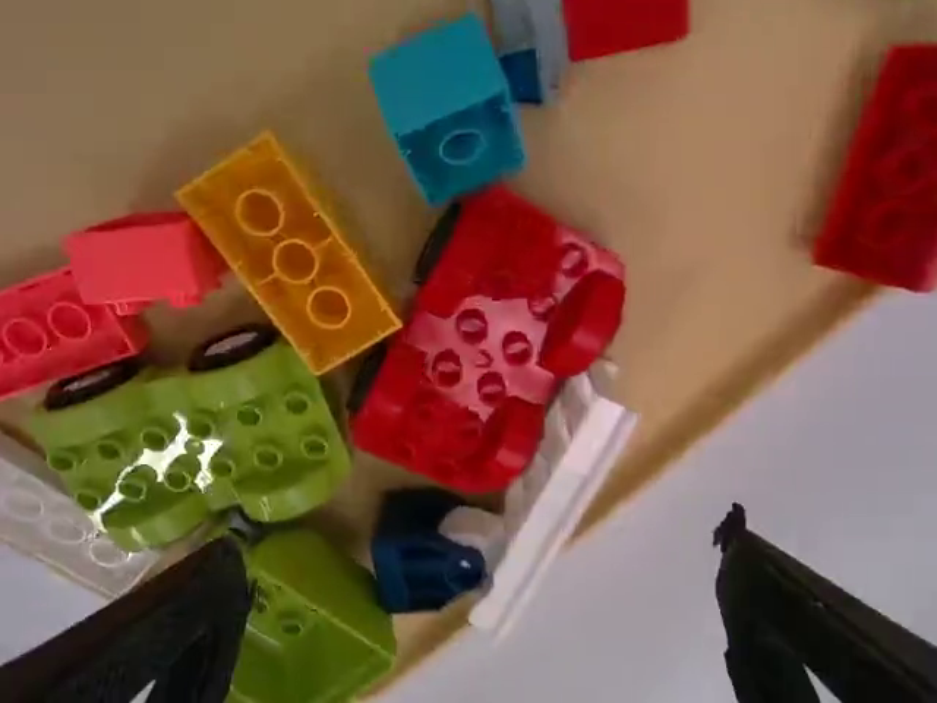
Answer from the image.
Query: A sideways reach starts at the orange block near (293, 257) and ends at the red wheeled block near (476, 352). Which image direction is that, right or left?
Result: right
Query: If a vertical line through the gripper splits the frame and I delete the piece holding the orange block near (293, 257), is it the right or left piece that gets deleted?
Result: left
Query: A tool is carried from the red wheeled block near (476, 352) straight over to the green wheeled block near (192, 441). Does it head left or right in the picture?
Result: left
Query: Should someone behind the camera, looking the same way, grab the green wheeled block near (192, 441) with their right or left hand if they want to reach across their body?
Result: right
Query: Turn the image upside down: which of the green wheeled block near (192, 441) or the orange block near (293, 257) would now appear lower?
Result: the orange block
